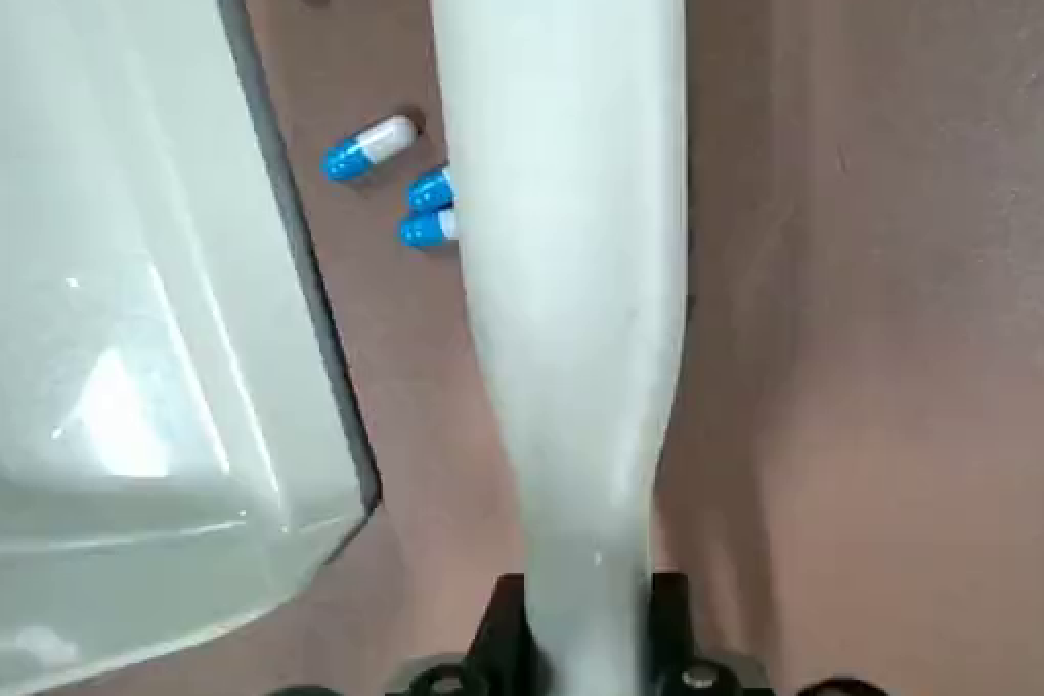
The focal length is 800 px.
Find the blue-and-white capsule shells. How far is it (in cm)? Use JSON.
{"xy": [371, 146], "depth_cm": 16.5}
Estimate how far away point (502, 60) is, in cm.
10.3
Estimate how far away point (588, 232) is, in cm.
10.9
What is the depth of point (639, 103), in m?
0.107
